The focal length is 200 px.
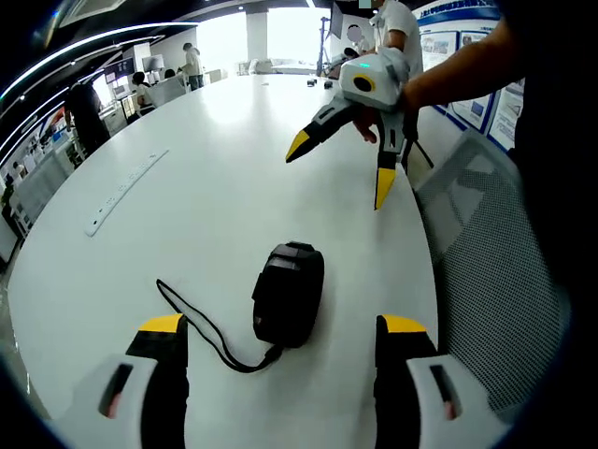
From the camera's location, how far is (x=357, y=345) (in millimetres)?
165

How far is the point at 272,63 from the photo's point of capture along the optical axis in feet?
12.160

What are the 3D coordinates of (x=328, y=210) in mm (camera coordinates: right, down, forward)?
(54, -25, 281)

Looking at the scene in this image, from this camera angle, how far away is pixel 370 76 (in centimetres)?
15.4

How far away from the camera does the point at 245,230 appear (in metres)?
0.254

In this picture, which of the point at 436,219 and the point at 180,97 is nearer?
the point at 436,219

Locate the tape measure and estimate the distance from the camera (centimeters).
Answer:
(291, 293), 12.5 centimeters

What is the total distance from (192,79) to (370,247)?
14.661ft

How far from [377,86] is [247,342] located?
11.94 inches

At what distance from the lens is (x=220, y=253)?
23.0 centimetres

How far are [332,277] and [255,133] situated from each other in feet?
1.322

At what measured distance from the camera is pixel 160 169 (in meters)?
0.354

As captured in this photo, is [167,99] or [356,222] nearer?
[356,222]

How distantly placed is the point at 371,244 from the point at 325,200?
0.319ft

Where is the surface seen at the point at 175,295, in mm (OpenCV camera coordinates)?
(-133, 77, 190)

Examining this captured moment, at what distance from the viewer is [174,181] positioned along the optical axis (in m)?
0.325

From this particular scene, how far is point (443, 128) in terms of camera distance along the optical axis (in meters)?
1.585

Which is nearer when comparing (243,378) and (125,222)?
(243,378)
